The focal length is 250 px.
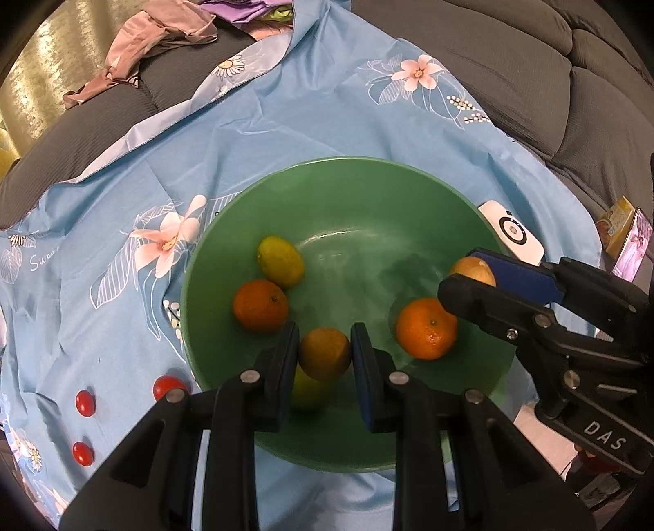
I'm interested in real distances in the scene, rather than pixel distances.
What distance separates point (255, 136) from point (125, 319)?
1.026 feet

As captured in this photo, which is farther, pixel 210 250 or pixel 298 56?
pixel 298 56

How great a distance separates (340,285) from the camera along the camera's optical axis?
0.690 ft

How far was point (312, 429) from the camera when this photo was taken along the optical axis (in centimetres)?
12.6

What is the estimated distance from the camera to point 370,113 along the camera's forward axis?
0.39 meters

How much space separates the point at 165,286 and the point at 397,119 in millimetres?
434

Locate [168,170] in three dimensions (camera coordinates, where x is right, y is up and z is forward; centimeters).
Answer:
(-24.6, 14.9, 30.8)

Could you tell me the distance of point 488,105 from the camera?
0.40 m

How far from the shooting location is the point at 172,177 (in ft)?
0.97

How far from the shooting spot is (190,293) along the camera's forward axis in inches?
5.28

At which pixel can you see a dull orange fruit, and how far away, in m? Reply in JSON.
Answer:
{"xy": [325, 353], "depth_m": 0.104}

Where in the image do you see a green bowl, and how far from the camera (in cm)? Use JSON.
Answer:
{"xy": [348, 180], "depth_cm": 19.5}

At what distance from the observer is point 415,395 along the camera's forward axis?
0.220ft

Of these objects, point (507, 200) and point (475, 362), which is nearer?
point (475, 362)

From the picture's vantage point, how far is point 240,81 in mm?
380

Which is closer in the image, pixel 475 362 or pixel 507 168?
pixel 475 362

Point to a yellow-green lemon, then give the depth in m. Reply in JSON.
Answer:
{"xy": [280, 262], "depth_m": 0.193}

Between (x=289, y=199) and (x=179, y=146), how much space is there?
313 millimetres

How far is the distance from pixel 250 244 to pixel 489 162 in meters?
0.34

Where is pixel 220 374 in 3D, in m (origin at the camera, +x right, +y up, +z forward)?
(-0.062, -0.061, 0.125)
